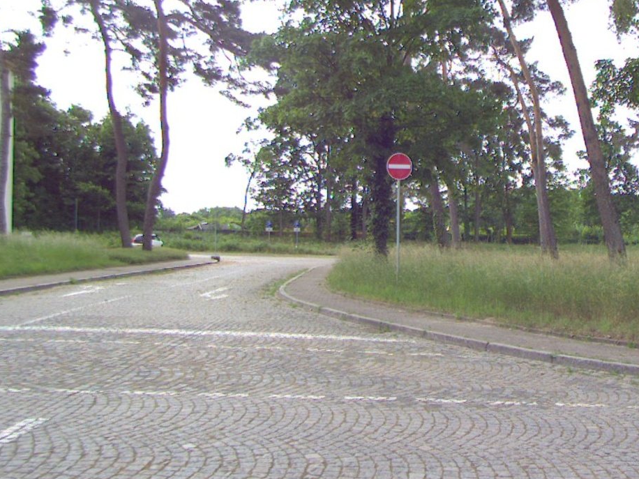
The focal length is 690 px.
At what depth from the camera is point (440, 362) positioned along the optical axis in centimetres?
861

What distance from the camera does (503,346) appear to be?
9.80 meters

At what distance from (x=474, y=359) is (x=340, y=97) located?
12.6m

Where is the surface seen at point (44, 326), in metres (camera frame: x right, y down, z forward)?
(-4.14, 1.29, 11.06)

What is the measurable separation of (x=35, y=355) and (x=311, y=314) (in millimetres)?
5957

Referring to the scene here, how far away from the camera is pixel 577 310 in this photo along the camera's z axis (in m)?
11.1

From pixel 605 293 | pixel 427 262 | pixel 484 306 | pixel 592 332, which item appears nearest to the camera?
pixel 592 332

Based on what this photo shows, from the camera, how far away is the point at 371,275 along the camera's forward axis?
16762 mm

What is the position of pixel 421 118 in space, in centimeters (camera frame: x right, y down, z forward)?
(309, -347, 2034)

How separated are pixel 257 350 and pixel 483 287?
5535 mm

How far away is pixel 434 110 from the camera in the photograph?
2041 centimetres

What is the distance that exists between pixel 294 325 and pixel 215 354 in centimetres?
290

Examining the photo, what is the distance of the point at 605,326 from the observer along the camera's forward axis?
10.2 m

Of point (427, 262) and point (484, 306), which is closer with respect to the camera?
point (484, 306)

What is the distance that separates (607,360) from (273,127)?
15.5m

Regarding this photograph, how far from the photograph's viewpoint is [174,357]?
871cm

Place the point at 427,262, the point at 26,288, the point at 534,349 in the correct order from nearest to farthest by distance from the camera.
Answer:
the point at 534,349 → the point at 427,262 → the point at 26,288

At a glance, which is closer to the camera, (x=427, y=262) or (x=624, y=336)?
(x=624, y=336)

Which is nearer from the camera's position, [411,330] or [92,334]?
[92,334]

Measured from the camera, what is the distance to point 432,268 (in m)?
14.4

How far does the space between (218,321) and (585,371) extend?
639cm

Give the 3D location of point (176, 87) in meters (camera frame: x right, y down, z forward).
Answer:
(-8.90, -9.26, 45.07)

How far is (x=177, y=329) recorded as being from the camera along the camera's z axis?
36.2ft
